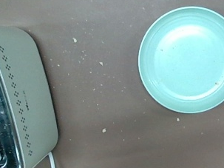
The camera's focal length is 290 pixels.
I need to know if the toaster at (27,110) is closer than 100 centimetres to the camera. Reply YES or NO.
YES.

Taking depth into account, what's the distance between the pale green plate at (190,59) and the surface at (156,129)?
16 centimetres.

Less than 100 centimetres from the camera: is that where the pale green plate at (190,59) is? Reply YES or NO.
YES.

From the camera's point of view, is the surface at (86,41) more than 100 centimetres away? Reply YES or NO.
NO.

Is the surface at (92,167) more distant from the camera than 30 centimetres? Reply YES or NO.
YES.

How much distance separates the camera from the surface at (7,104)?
43 centimetres.

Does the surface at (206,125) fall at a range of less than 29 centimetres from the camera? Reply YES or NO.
NO.

